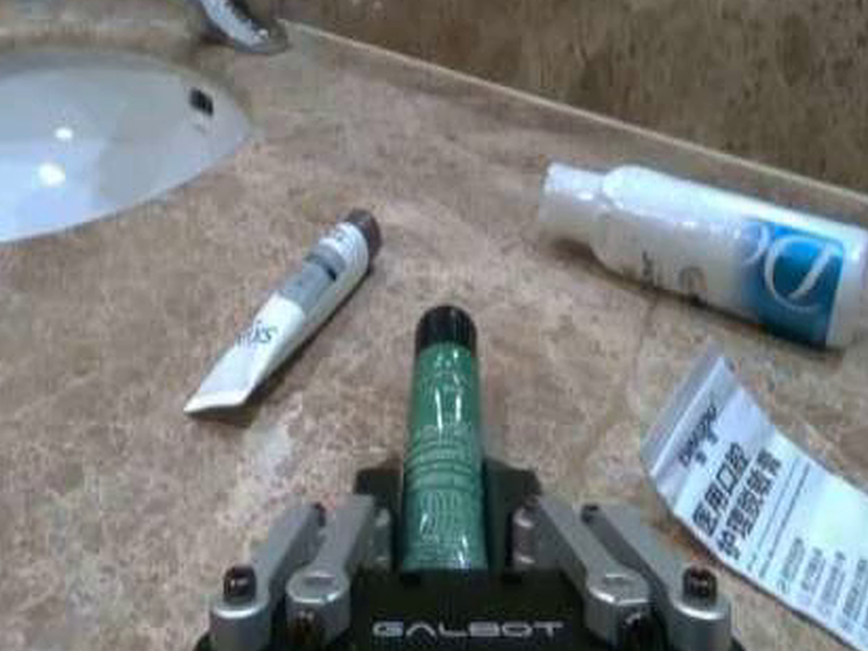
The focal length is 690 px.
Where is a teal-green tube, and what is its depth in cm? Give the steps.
Location: (440, 442)
Opposite edges: (408, 438), (482, 438)
Span in pixels = 482 - 408 = 74 px
True span ≈ 2.3 cm
Depth = focal length · true span / span in pixels = 690 · 2.3 / 74 = 21.4 cm
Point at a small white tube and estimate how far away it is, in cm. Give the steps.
Location: (286, 315)
Opposite edges: (213, 411), (374, 220)
Span in pixels = √((374 - 213)² + (411 - 220)²) = 250 px
True span ≈ 11.0 cm
Depth = focal length · true span / span in pixels = 690 · 11.0 / 250 = 30.4 cm
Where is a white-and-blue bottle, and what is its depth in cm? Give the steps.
Location: (710, 250)
Opposite edges: (539, 203), (862, 293)
Span in pixels = √((862 - 539)² + (293 - 203)²) = 335 px
True span ≈ 14.0 cm
Depth = focal length · true span / span in pixels = 690 · 14.0 / 335 = 28.8 cm
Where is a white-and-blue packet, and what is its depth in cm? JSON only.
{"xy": [845, 548], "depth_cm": 20.5}
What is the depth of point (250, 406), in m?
0.262
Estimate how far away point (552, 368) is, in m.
0.279
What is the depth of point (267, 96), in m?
0.560
